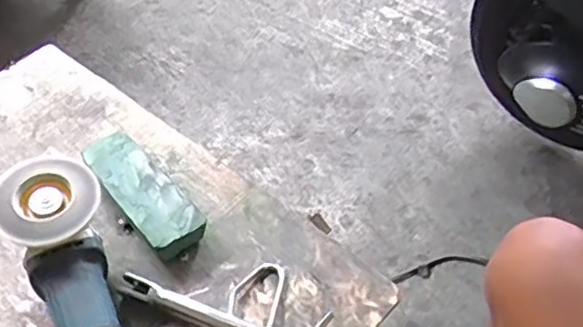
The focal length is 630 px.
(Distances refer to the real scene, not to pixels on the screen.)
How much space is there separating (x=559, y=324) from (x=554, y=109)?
2.173 ft

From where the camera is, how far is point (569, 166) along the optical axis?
1.371 m

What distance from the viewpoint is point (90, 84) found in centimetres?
83.2

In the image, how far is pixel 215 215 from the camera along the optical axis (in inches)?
27.40

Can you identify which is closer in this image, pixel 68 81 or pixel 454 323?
pixel 68 81

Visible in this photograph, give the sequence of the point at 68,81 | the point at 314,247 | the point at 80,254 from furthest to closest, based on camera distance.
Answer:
the point at 68,81 > the point at 314,247 > the point at 80,254

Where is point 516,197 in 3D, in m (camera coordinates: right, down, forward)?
(0.451, 0.069, 1.297)

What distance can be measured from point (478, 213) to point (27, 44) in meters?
1.196

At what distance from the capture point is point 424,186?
1317 mm

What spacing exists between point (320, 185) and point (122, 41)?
70.4 centimetres

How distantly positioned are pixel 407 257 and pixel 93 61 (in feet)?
3.033

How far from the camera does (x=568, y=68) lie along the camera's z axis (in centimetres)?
107.5

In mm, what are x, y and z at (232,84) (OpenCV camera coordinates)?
(-145, -193, 1518)

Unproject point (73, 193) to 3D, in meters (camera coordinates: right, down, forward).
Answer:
(-0.210, 0.029, 0.589)

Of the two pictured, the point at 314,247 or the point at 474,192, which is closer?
the point at 314,247

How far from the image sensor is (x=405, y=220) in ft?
4.121

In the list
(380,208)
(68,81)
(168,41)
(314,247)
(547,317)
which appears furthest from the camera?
(168,41)

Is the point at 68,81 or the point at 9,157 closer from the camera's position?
the point at 9,157

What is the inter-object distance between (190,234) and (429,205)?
0.731m

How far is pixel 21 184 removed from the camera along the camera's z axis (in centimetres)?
57.7

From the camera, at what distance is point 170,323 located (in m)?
0.605

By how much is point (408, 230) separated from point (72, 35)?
40.76 inches

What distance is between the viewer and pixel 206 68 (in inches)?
61.29
